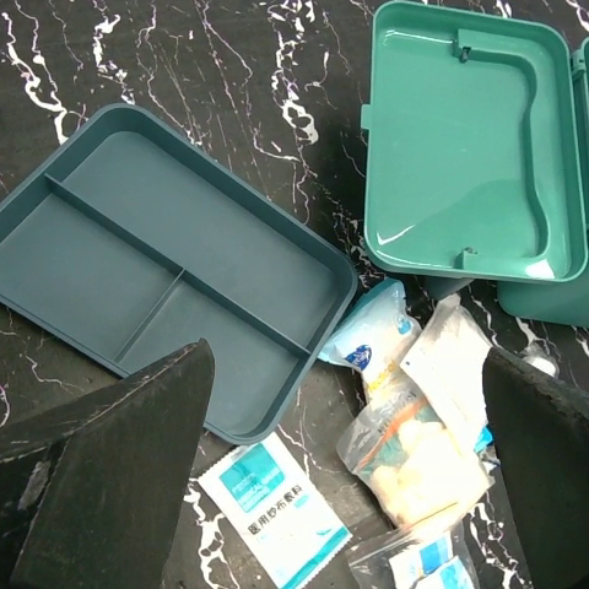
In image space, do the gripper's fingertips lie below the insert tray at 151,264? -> yes
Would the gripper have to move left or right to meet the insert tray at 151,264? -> left
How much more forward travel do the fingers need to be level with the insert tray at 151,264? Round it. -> around 0.15 metres
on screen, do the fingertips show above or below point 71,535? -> above
